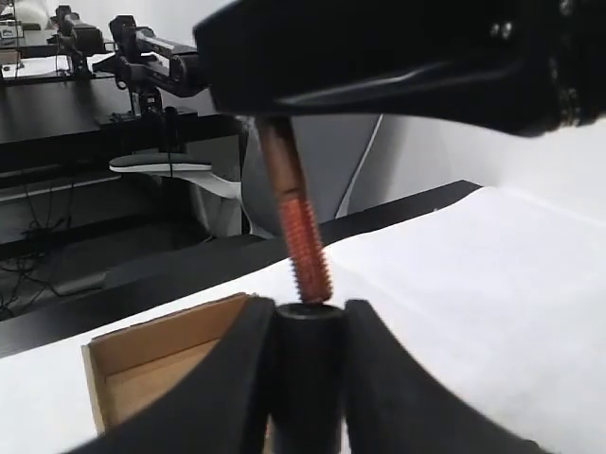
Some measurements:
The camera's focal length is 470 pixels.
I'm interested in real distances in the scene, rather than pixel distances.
| Distance (the spot at (x=412, y=179), the spot at (x=132, y=190)) | 2022 mm |
| farther target (the spot at (x=61, y=322), the spot at (x=122, y=220)) | The spot at (x=122, y=220) |
| depth reading for the spot at (x=412, y=179) | 998 mm |
| closest to lens, the spot at (x=510, y=267) or the spot at (x=132, y=190) | The spot at (x=510, y=267) |
